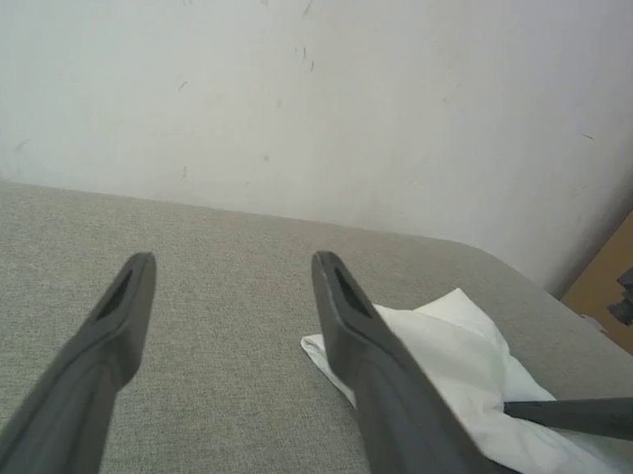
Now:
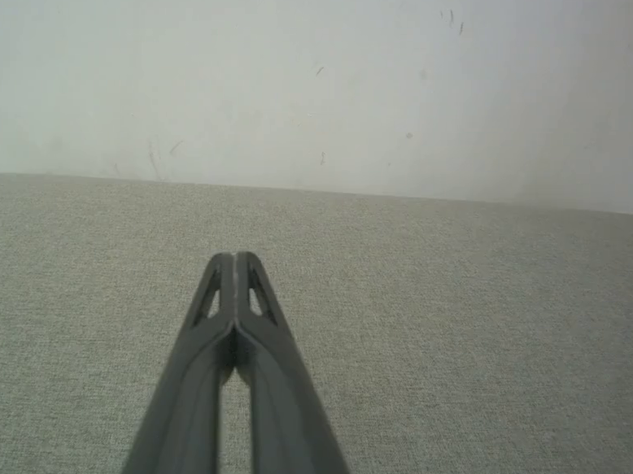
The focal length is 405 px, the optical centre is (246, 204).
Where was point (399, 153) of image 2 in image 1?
[257, 173]
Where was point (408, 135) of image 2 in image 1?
[266, 156]
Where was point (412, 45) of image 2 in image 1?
[272, 73]
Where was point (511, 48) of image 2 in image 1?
[355, 88]
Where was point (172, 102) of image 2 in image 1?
[19, 95]
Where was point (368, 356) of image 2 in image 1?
[197, 368]
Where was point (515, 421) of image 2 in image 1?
[327, 424]
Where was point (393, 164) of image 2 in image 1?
[251, 183]
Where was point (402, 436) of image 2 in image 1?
[220, 447]
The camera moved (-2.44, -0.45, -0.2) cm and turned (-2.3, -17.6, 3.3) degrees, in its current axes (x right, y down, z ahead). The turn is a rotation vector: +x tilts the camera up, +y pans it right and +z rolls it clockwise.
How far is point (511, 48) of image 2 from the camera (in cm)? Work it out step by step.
Same point in image 1: (355, 88)
Lens distortion: too large to triangulate
Depth ≈ 54.6 cm
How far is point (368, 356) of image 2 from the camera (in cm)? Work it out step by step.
Same point in image 1: (197, 368)
Lens distortion: small
With the camera's turn undone = (197, 368) rotated by (2.3, 17.6, -3.3) degrees = (331, 350)
Shift in x = 331 − 368 = -37 px
Pixels from centre = 331 − 246 = 85 px
Depth = (focal length × move right − pixels from centre × move ahead) / shift = (405 × (-2.44) − 85 × (-0.2)) / (-37) = (-988.2 − (-17)) / (-37) = -971.2 / (-37) = 26.2 cm
